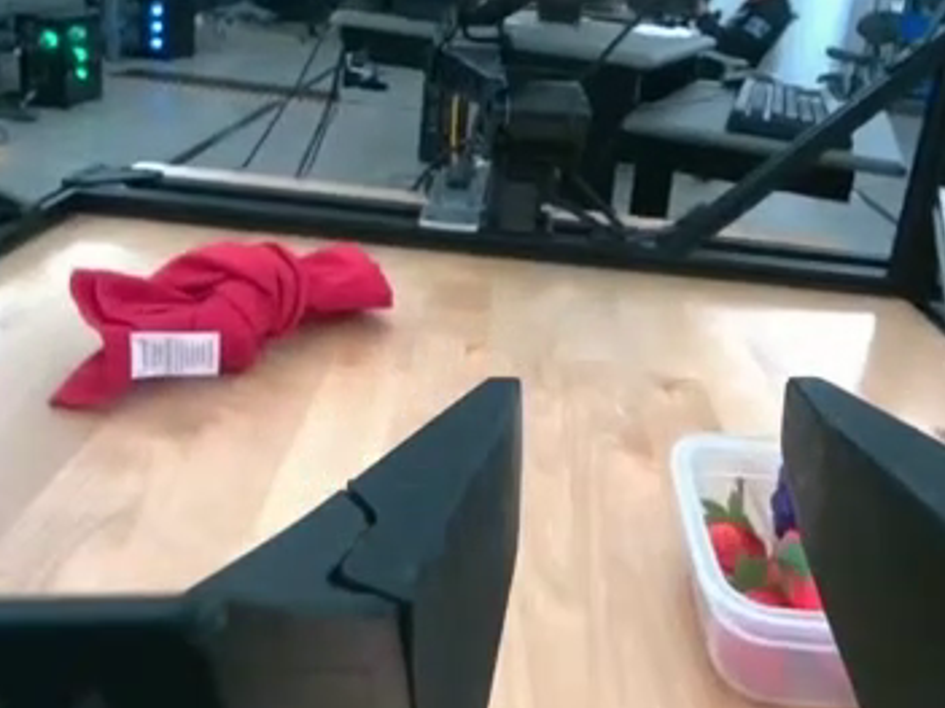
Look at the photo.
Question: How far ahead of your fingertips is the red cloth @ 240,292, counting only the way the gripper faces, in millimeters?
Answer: I'd say 374 millimeters.

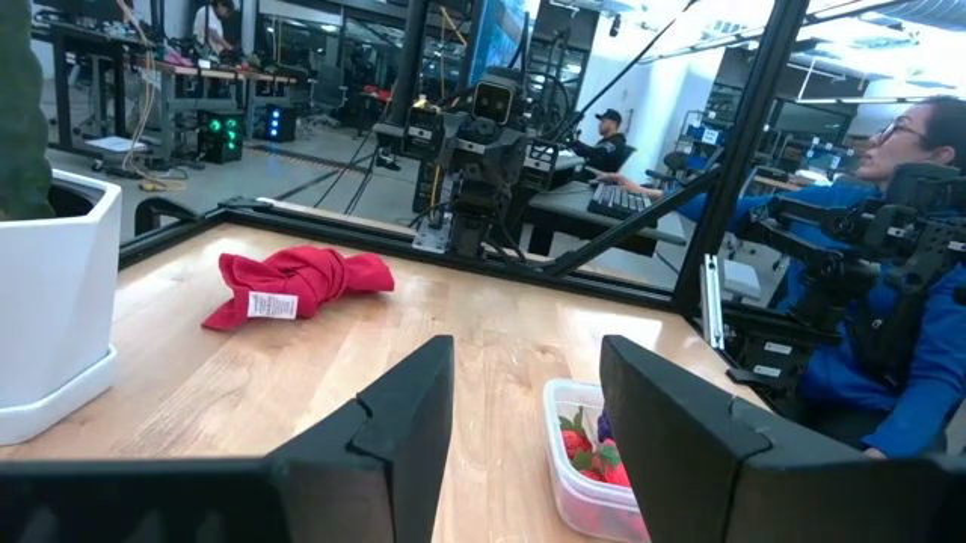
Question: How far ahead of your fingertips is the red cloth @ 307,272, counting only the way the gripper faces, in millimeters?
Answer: I'd say 383 millimeters.

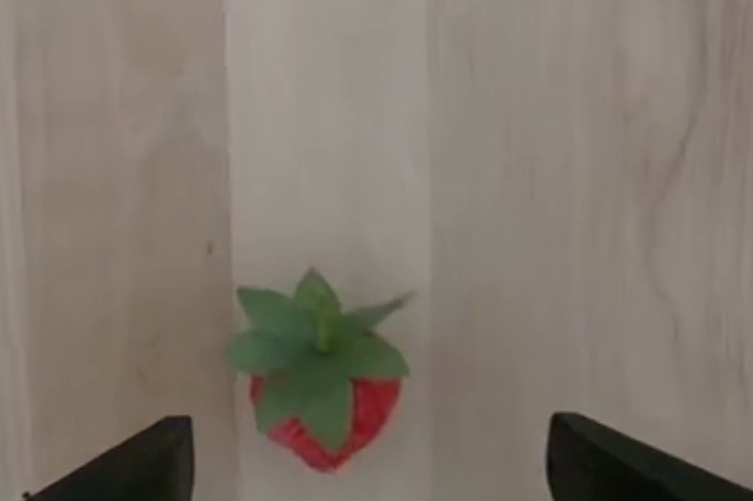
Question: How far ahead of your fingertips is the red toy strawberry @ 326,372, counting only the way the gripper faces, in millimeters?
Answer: I'd say 32 millimeters.

